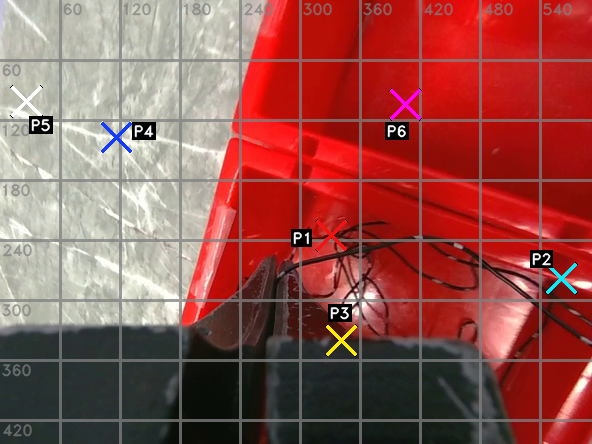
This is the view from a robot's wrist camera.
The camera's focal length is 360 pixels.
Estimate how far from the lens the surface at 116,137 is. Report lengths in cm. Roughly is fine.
27 cm

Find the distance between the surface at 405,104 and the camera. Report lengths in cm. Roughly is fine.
19 cm

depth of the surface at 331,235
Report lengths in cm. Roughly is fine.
21 cm

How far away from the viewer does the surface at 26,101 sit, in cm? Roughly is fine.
30 cm

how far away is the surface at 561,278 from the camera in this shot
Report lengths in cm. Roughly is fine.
11 cm

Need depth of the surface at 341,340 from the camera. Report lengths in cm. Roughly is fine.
3 cm

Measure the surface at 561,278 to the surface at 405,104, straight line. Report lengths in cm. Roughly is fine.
12 cm

